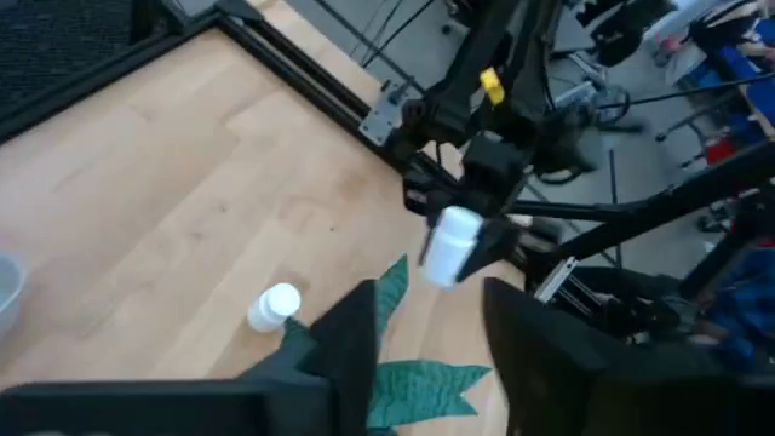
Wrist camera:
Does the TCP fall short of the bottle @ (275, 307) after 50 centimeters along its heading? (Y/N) N
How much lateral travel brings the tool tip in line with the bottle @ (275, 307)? 5.1 inches to the left, more or less.
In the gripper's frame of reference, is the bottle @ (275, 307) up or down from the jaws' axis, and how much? Shift 6.5 inches down.
